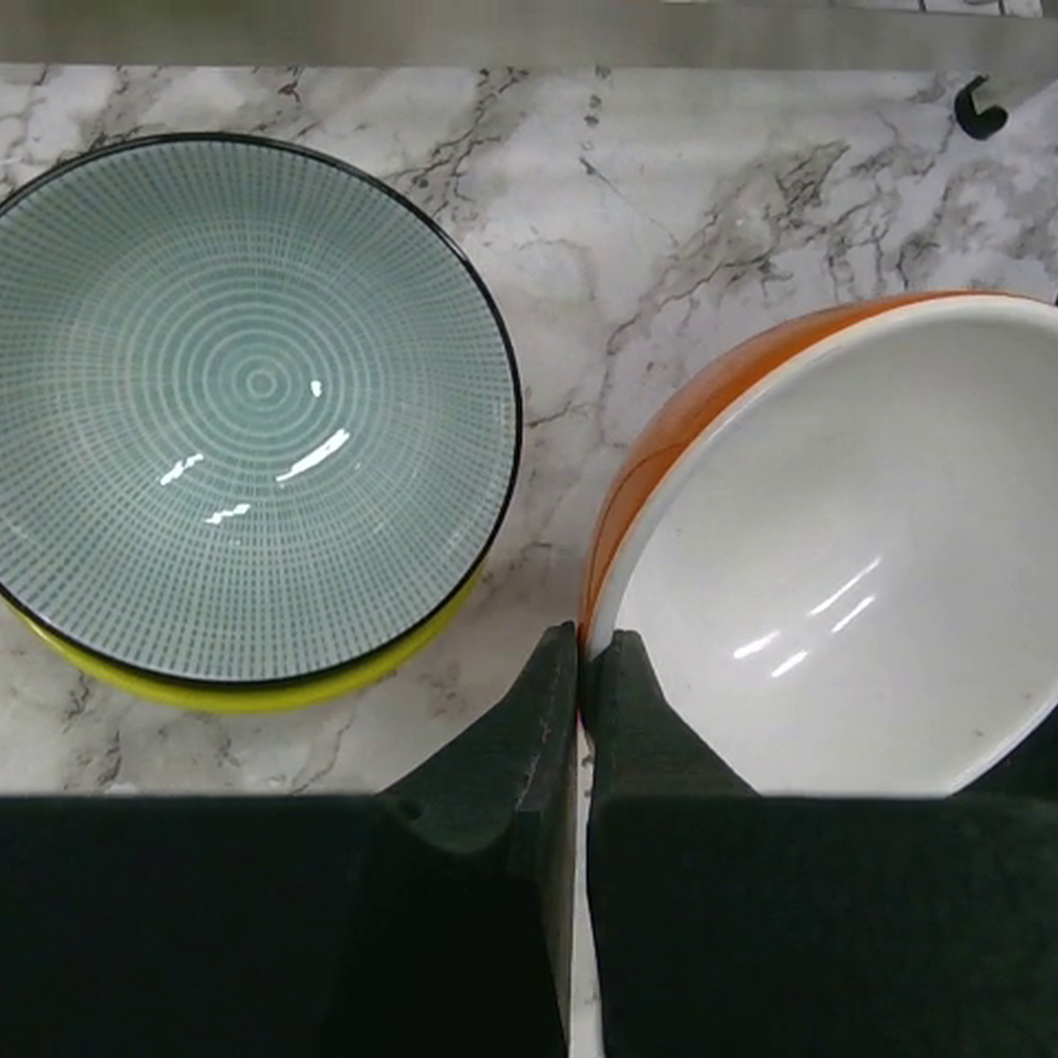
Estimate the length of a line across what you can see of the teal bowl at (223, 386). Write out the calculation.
Physical size ≈ 11.1 cm
Edge pixels: (222, 135), (222, 686)
Size in pixels = 686 - 135 = 551 px
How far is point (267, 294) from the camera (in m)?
0.205
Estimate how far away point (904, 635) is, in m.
0.193
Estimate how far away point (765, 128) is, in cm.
31.8
